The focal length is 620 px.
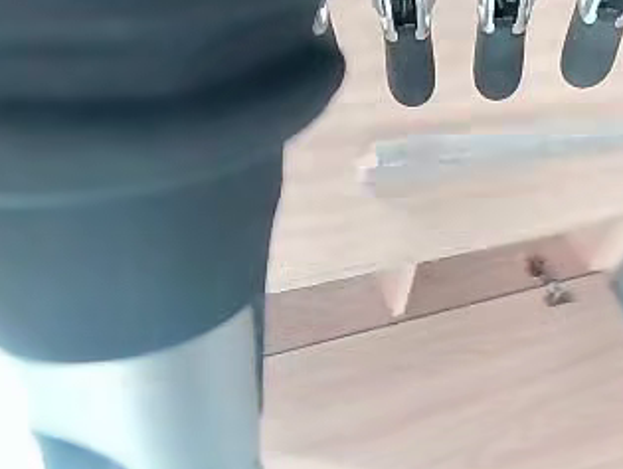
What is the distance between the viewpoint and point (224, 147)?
0.232 ft

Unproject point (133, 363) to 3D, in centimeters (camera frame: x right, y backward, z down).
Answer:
(-2.4, -8.9, 1.8)

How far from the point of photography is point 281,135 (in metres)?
0.075

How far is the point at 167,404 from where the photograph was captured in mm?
95

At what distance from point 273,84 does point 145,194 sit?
1.9 centimetres

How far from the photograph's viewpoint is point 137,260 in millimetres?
78

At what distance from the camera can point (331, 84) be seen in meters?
0.077

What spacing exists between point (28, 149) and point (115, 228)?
1.3cm

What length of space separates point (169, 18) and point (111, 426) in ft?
0.206

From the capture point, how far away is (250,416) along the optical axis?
0.111 meters

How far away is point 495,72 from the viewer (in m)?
0.207

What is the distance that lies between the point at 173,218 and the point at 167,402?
0.034m

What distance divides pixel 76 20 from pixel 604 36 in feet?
0.517

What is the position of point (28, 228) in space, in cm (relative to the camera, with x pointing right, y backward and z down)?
(-3.1, -7.4, -0.1)

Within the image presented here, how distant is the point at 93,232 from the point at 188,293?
1.5 centimetres

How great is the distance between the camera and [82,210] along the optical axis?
71mm

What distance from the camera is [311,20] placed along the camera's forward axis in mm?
69

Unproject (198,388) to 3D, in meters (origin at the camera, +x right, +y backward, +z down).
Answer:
(-0.017, -0.095, 0.023)
